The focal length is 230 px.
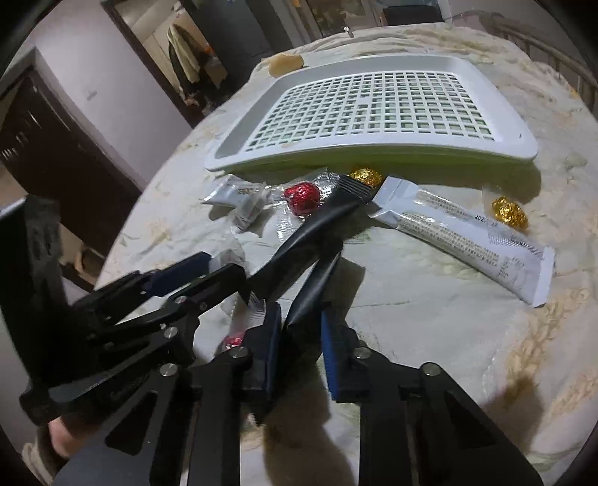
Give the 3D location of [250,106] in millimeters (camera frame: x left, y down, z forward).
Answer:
(64, -199, 271)

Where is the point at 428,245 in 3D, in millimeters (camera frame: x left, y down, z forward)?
(-78, -3, 120)

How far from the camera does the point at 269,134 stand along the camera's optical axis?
0.248m

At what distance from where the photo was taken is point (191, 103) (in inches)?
101.32

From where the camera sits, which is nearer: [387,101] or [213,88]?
[387,101]

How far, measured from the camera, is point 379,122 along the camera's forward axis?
184 millimetres

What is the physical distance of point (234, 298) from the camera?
0.502 feet

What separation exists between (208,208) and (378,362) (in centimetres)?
21.1

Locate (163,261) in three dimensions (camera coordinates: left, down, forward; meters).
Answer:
(0.138, 0.012, 0.210)

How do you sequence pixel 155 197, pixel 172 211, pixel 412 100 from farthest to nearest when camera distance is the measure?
pixel 155 197 > pixel 172 211 > pixel 412 100

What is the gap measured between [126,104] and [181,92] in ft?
8.072

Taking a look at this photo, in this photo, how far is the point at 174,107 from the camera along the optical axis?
50.65 inches

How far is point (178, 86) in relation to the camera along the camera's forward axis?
259.4cm

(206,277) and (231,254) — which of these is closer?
(206,277)

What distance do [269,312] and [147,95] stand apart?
5.797 feet

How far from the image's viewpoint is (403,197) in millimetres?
138

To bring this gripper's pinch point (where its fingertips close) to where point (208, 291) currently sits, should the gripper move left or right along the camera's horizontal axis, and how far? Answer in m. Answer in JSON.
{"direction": "left", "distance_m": 0.051}

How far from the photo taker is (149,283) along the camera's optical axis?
0.143 meters

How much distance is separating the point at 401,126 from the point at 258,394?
8.58 inches

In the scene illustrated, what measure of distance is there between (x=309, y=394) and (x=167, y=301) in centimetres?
9.0

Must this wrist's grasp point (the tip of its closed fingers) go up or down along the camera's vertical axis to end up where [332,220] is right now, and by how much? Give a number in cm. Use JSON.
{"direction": "up", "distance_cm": 5.4}

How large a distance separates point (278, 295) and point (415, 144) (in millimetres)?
130

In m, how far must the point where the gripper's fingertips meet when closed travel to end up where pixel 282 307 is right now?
0.012

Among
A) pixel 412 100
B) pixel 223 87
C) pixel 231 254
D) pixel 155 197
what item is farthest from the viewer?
pixel 223 87

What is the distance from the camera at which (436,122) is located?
0.157m

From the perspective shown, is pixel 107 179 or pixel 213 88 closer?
pixel 107 179

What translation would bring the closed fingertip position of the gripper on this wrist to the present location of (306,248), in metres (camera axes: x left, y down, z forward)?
(-0.005, -0.037, 0.013)
